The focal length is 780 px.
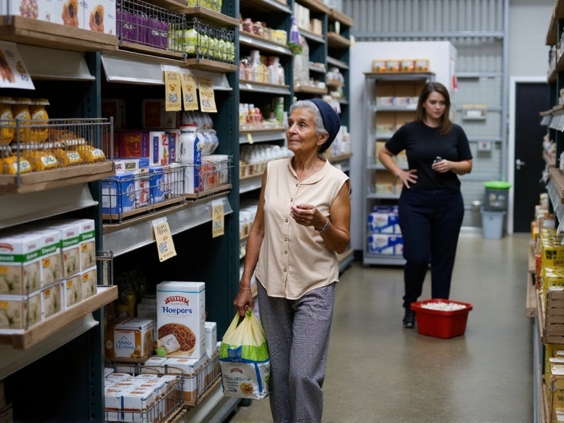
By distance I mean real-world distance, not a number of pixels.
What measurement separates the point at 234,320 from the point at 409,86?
641 cm

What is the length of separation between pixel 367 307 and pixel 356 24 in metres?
6.67

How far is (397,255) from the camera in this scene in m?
9.00

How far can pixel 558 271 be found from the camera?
154 inches

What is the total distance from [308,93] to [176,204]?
13.7 ft

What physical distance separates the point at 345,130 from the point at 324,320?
5.88 metres

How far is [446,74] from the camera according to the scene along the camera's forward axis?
916 cm

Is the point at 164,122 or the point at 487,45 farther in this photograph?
the point at 487,45

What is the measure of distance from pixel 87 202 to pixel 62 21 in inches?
25.3

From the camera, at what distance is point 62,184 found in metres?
2.39

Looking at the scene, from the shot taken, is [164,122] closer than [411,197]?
Yes

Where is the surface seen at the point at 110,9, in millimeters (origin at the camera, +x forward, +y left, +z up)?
(2821, 622, 730)

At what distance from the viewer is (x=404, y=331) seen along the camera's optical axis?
20.4 feet

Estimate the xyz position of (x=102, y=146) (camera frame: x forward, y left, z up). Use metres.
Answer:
(3.55, 0.81, 0.30)

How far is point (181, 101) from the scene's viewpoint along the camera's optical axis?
157 inches

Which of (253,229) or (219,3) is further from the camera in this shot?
(219,3)

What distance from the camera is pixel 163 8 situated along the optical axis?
3.77 meters

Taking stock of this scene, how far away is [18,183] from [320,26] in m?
6.16

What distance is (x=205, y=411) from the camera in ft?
13.1

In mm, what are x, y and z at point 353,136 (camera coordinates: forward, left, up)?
(9381, -869, 908)

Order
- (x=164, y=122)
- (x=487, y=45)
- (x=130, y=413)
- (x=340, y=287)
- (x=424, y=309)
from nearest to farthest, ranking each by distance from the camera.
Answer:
(x=130, y=413) → (x=164, y=122) → (x=424, y=309) → (x=340, y=287) → (x=487, y=45)

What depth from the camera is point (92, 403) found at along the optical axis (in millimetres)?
3005

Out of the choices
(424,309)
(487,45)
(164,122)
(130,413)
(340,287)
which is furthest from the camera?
(487,45)
